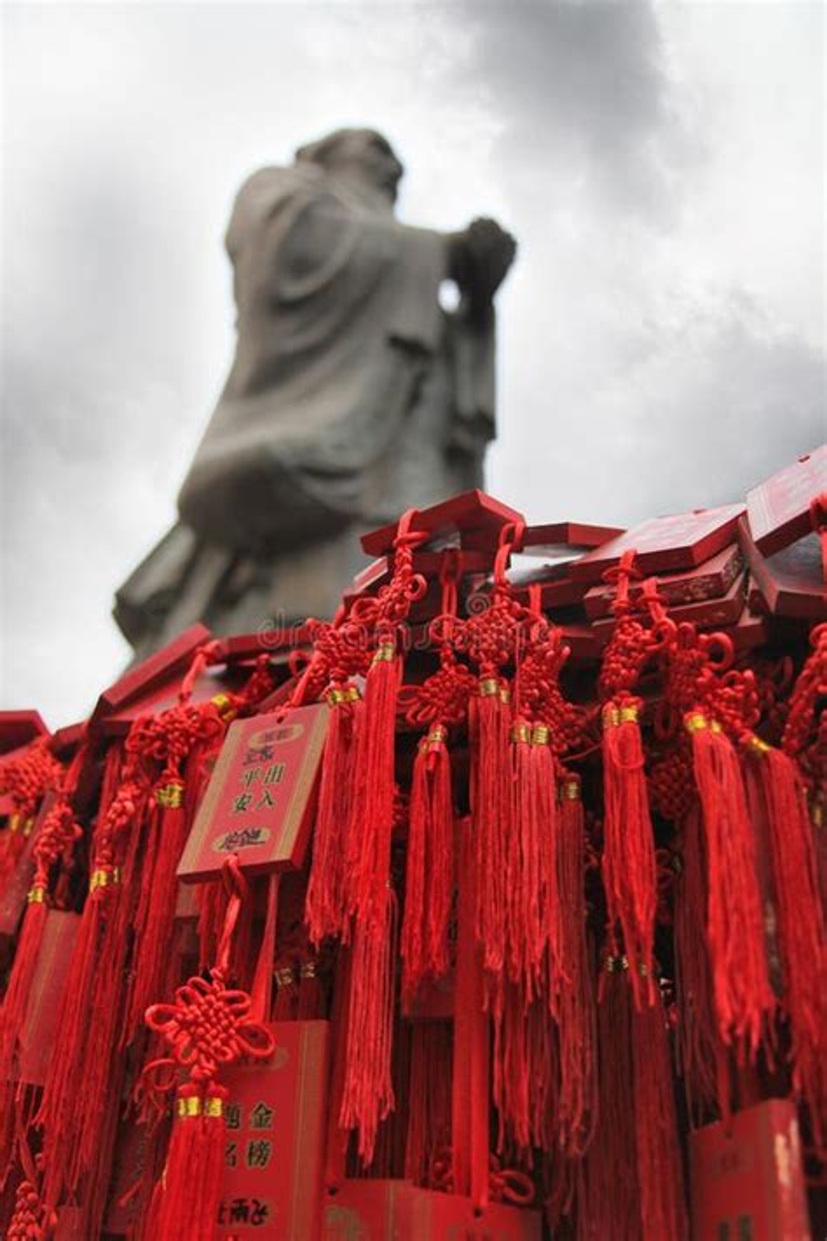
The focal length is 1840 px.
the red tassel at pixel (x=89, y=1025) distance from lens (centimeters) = 94
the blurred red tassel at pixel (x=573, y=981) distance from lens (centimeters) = 83
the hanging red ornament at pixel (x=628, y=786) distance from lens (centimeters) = 83
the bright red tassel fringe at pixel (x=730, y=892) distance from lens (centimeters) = 77
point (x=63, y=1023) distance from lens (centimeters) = 94
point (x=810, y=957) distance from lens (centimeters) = 76
